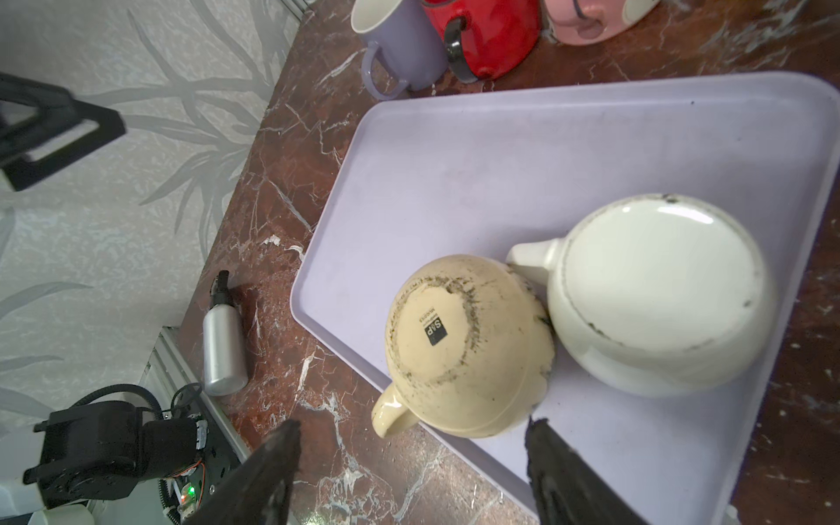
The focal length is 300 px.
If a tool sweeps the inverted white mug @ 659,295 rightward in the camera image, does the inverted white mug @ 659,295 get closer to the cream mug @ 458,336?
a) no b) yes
a
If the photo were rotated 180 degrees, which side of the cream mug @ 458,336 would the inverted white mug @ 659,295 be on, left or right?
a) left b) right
a
